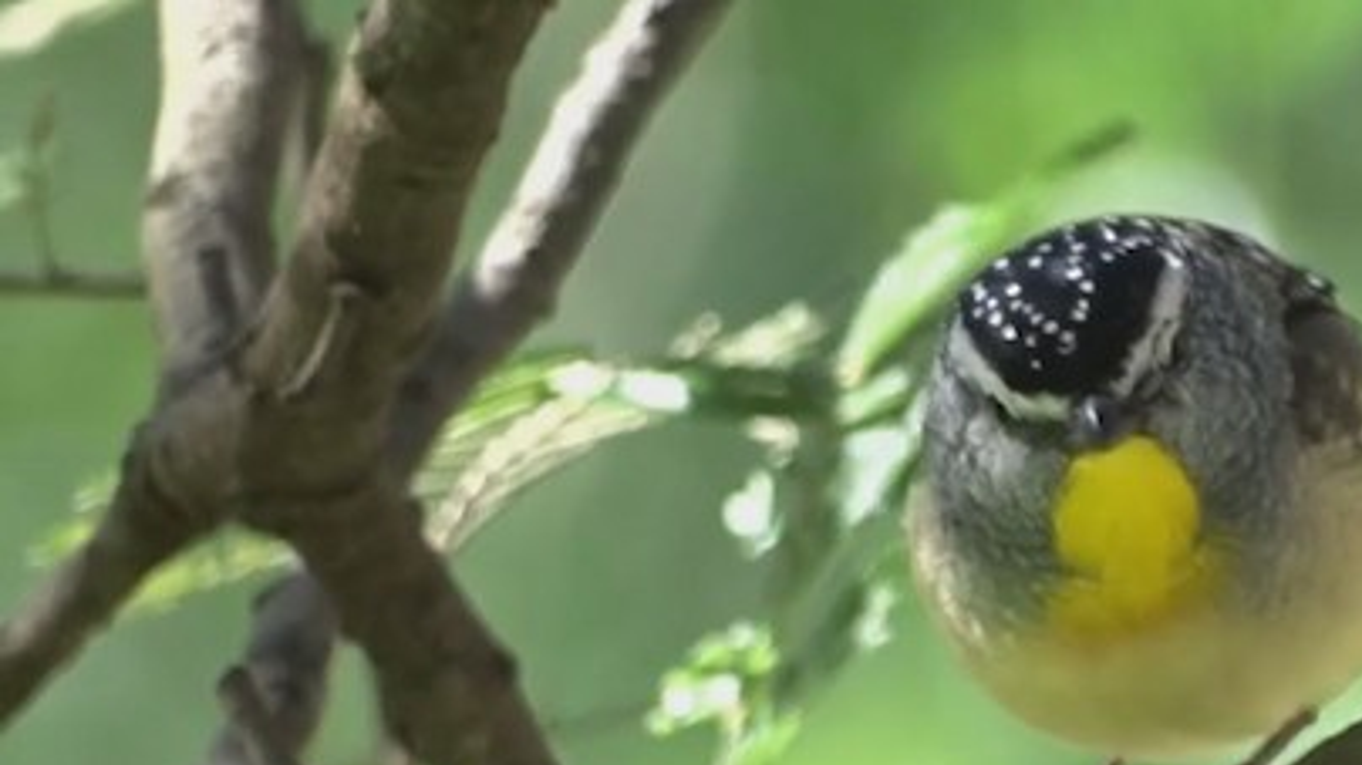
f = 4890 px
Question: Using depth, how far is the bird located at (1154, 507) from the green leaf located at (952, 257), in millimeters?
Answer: 41 millimetres

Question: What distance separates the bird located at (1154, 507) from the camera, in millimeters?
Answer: 417 millimetres

